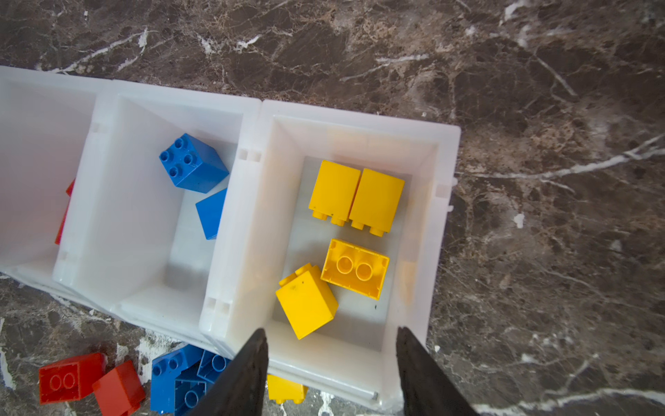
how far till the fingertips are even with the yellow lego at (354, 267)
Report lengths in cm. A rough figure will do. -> 9 cm
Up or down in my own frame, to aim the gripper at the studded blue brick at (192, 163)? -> up
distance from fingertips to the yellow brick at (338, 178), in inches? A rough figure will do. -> 4 in
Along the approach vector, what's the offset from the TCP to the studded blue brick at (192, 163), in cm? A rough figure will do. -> 13 cm
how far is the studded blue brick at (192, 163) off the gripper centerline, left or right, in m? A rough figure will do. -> 0.11 m to the left
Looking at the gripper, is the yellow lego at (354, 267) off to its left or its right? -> right
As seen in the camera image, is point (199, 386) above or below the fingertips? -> below
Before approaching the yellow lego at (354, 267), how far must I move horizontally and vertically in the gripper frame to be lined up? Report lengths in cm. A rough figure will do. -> 2 cm to the right, 4 cm down
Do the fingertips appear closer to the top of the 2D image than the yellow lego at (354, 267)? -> no
